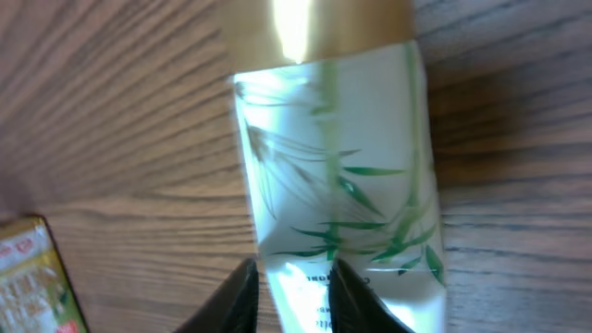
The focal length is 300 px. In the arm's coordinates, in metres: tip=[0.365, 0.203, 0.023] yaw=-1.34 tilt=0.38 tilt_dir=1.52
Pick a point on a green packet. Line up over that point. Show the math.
Green packet: pixel (40, 310)
Spot straight below the gripper: (303, 257)
Offset right in the picture ≈ -0.201 m
Offset up in the picture ≈ -0.103 m
Picture right, in the arm's axes = (cos(yaw), sin(yaw)) = (cos(-1.34), sin(-1.34)) = (0.229, -0.973)
Picture up, in the arm's axes = (-sin(yaw), cos(yaw)) = (0.973, 0.229)
Move = offset right × picture right + offset up × picture up = -0.201 × (0.229, -0.973) + (-0.103) × (0.973, 0.229) = (-0.146, 0.172) m
Target = tip + move = (0.365, 0.203) + (-0.146, 0.172) = (0.219, 0.375) m
Distance to move = √((-0.146)² + 0.172²) = 0.226 m
Lined up already (within 0.02 m)? 0.226 ≥ 0.02, so no
